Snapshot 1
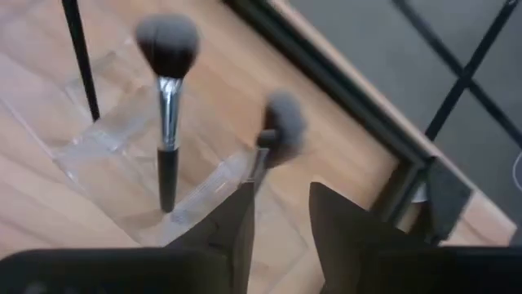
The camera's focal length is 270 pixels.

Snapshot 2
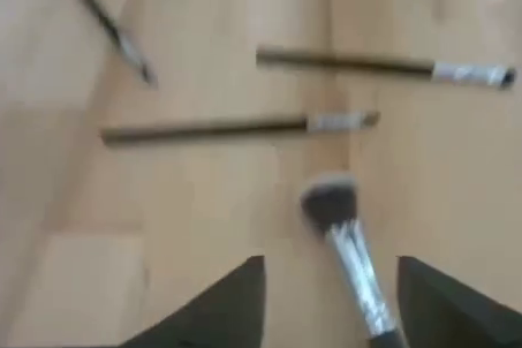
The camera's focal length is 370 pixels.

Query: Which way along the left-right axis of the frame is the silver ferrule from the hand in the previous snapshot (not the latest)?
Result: left
